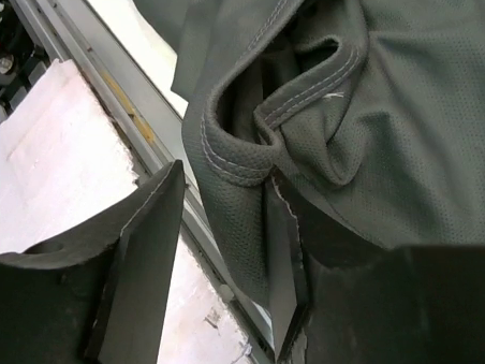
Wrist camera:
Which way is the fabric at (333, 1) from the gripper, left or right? right
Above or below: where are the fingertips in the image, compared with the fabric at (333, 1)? below
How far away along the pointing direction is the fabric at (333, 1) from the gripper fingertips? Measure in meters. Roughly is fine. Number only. 0.07
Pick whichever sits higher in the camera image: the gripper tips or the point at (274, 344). the gripper tips
